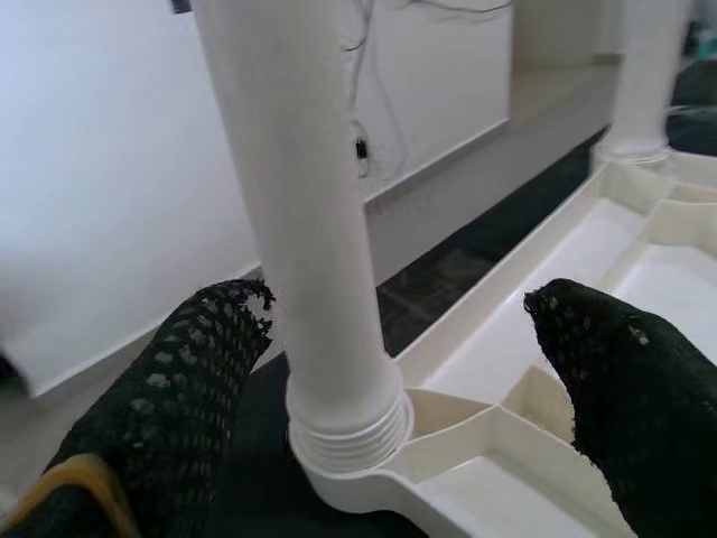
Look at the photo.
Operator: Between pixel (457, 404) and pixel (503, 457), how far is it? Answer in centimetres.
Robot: It's about 3.2 centimetres.
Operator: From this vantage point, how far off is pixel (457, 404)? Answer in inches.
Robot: Maybe 8.9 inches.
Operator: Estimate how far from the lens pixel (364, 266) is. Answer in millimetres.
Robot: 169 millimetres.
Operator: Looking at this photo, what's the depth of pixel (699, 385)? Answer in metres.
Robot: It's 0.062 metres away.
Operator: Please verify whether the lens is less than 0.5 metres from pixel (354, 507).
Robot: Yes.
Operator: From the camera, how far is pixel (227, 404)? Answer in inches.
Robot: Maybe 3.0 inches.
